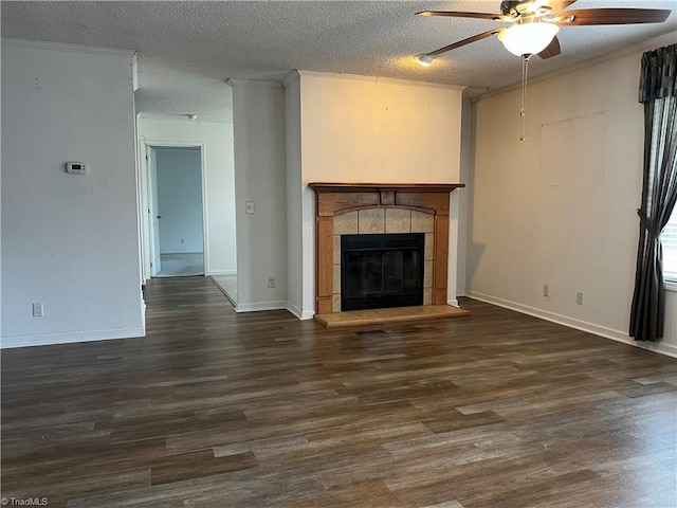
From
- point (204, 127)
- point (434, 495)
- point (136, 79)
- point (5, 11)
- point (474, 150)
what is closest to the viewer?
point (434, 495)

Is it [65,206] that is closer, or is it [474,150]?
[65,206]

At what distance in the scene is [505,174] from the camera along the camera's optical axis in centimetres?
572

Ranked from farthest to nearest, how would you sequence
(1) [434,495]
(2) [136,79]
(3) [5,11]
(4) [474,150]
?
1. (4) [474,150]
2. (2) [136,79]
3. (3) [5,11]
4. (1) [434,495]

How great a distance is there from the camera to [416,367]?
3.63 metres

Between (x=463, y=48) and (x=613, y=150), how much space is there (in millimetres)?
1670

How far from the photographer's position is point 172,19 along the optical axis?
3482mm

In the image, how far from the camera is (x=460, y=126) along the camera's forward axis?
5762 millimetres

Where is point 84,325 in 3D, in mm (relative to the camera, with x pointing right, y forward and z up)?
(-2324, 4336, -652)

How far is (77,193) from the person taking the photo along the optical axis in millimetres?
4223

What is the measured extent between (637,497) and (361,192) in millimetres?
3773

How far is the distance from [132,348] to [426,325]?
9.23ft

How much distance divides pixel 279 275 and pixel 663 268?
3.86 m

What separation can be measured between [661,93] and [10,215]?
18.1 ft

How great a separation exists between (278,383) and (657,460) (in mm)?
2214

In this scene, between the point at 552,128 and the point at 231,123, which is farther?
the point at 231,123

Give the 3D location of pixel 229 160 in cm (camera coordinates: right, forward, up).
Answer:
(-189, 821, 162)

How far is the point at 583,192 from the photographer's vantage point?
4668mm

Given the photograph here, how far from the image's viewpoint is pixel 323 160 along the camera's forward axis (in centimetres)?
512

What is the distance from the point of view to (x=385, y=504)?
1.99 m

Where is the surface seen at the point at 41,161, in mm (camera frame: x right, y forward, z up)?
(-2567, 4105, 801)

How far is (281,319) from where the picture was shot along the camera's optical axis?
518 centimetres

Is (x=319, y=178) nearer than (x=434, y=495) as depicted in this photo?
No
